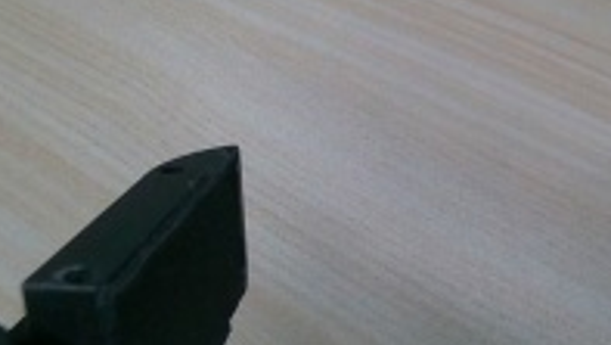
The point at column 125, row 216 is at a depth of 0.079 m.
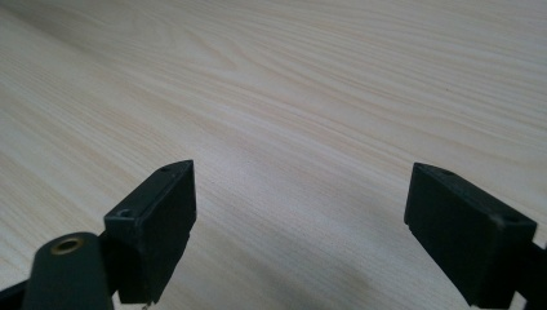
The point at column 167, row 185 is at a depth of 0.076 m.
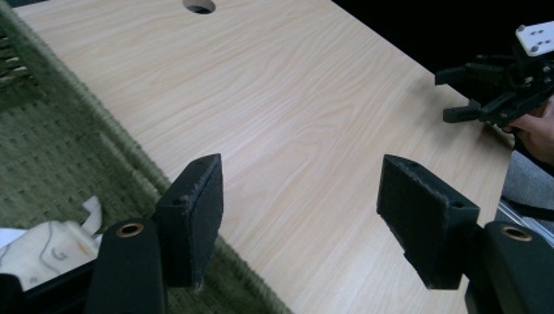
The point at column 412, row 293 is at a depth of 0.281 m.
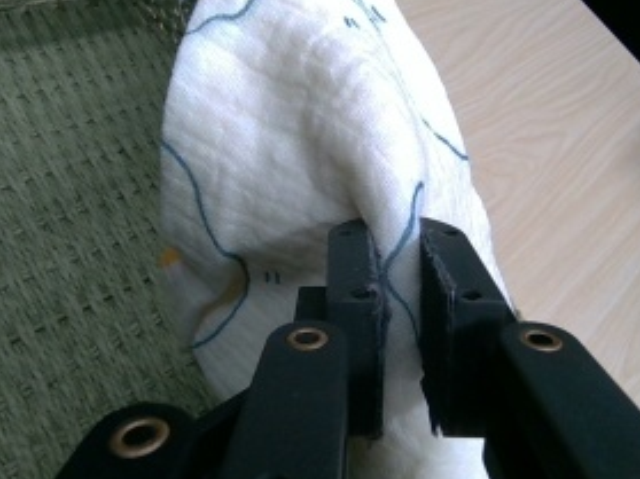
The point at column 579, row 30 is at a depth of 0.544 m.
